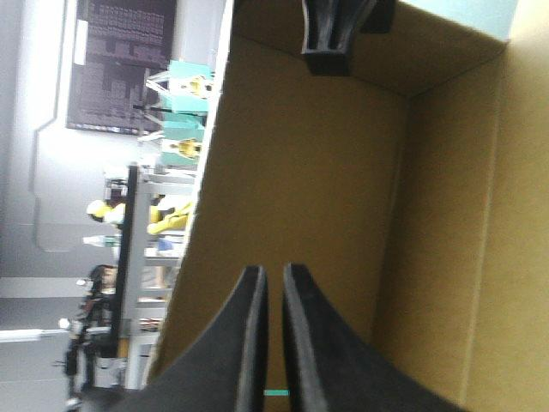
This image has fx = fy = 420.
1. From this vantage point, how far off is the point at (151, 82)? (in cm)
349.8 cm
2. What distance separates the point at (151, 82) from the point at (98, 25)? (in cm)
202.4 cm
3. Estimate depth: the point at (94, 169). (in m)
5.162 m
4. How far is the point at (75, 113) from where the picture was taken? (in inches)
198.3 in
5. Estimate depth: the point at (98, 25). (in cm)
493.7 cm
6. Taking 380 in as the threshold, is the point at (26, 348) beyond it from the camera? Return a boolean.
false
